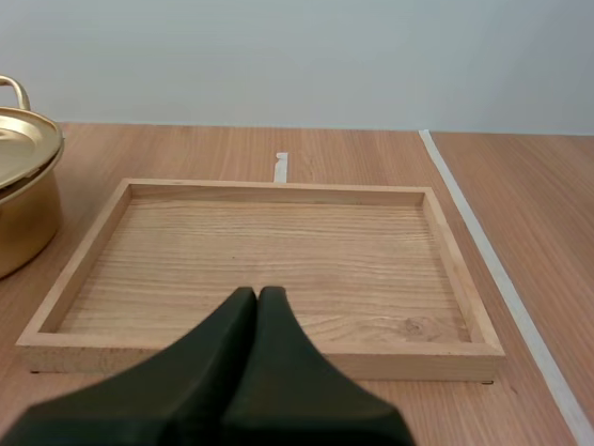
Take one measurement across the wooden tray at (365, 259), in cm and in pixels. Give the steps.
Real size ≈ 25.7 cm
Edges: (61, 274), (473, 283)
Size in the image = √((473 - 61)² + (283 - 274)²) = 412 px
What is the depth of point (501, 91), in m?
0.46
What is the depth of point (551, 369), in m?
0.24
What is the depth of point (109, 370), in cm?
22.6
